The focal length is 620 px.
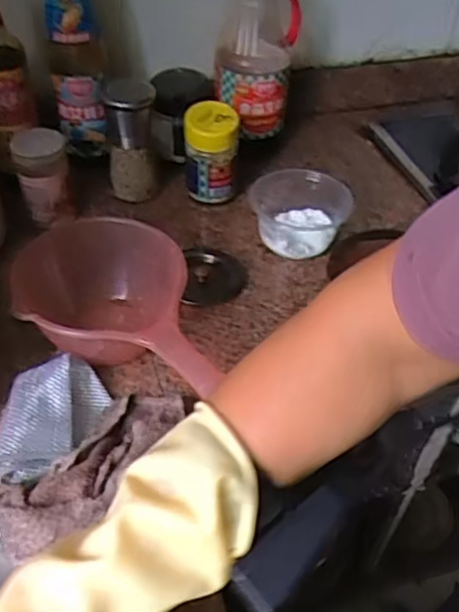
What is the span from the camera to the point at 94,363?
0.58 meters

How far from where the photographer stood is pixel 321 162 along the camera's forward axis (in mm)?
899

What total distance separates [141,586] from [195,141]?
0.55 meters

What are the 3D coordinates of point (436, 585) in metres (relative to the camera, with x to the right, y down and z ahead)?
(0.444, 0.600, 1.298)

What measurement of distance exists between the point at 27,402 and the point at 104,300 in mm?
160

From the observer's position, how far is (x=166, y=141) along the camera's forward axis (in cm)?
85.3

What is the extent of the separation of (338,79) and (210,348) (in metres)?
0.55

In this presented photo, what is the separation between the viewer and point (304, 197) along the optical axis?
792 millimetres

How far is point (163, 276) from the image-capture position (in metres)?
0.64

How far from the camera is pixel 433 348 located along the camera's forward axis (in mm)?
287

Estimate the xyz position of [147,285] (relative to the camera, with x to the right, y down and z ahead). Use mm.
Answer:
(-85, -21, 648)

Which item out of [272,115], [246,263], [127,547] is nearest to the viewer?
[127,547]

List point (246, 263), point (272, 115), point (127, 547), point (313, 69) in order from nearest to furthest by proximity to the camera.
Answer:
point (127, 547) < point (246, 263) < point (272, 115) < point (313, 69)

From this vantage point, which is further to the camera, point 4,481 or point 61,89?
point 61,89

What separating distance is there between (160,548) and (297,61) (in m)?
0.78

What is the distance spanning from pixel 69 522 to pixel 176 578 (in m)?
0.18

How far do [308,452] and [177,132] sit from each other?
22.80 inches

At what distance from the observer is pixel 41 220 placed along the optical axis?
739 millimetres

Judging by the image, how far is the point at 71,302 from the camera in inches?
24.61

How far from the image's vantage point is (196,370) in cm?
50.3

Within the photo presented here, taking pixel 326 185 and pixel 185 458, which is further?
pixel 326 185

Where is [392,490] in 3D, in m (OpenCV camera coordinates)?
(0.249, 0.281, 0.929)
